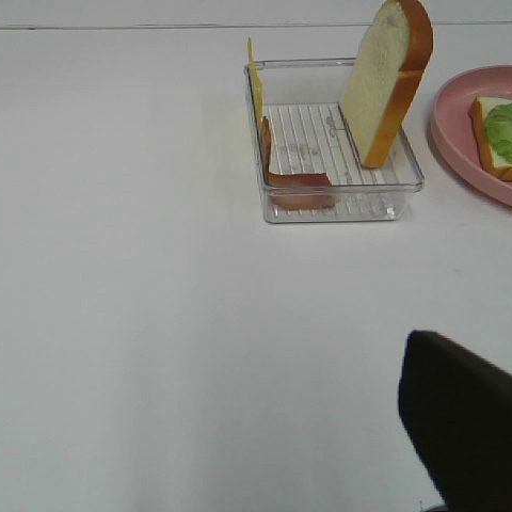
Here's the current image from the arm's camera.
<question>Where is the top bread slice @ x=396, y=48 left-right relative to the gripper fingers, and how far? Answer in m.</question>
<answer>Right: 0.180 m</answer>
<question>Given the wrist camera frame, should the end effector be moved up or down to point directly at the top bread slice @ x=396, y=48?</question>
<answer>Up</answer>
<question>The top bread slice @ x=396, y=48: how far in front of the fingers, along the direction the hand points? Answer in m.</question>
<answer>0.370 m</answer>
